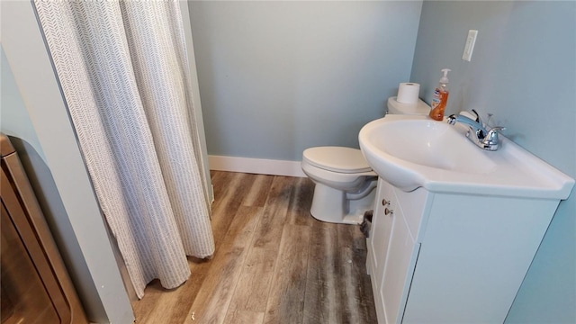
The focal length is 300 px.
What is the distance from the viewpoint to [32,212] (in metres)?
0.86

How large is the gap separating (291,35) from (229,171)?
1.23 metres

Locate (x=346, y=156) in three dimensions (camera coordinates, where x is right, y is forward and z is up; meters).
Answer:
(0.37, 1.89, 0.04)

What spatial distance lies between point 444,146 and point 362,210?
36.2 inches

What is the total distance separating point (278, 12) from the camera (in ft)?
6.59

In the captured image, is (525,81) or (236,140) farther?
(236,140)

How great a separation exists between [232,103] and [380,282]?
1.67 meters

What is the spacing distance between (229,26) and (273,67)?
1.33ft

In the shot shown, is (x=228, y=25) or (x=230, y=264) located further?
(x=228, y=25)

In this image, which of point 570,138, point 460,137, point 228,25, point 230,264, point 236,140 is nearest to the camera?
point 570,138

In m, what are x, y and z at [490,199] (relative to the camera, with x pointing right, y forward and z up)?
(0.53, 0.77, -0.10)

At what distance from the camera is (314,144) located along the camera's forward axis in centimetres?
238

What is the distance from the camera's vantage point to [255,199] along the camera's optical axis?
7.25 feet

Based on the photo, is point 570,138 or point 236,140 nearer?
point 570,138

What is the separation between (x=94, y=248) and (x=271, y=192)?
54.2 inches

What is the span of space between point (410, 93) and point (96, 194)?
5.38 ft

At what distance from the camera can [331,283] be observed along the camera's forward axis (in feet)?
4.89

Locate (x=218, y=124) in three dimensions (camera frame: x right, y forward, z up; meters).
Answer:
(-0.57, 2.43, 0.31)

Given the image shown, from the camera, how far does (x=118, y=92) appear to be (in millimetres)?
1058

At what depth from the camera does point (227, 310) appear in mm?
1340

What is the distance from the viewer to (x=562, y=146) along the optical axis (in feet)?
2.49

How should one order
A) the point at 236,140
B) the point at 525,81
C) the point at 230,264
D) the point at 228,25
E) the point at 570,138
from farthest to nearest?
the point at 236,140, the point at 228,25, the point at 230,264, the point at 525,81, the point at 570,138

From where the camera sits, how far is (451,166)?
108 centimetres
